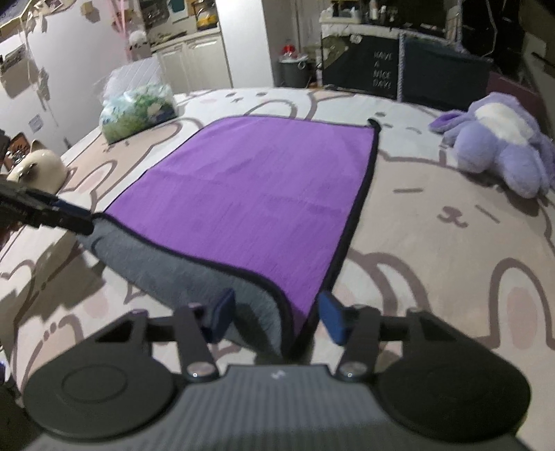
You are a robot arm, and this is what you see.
From the camera's point of view, how much farther is the surface at (346, 105) than the surface at (167, 183)?
a) 19 centimeters b) 30 centimeters c) 12 centimeters d) 48 centimeters
-> c
From the camera's point of view, how much farther is the surface at (354, 36) than the towel at pixel (260, 194)?
a) 59 centimeters b) 116 centimeters
-> b
From the camera's point of view, how much farther is the surface at (233, 59) than the surface at (465, 306)?
a) 172 centimeters b) 546 centimeters c) 306 centimeters
-> a
How much further from the lens than the surface at (464, 78) is the surface at (226, 18)?
a) 88 centimeters b) 136 centimeters
-> a
For the log: distance between the surface at (346, 105) and the towel at pixel (260, 194)?
a) 106 centimeters b) 55 centimeters c) 29 centimeters
-> c
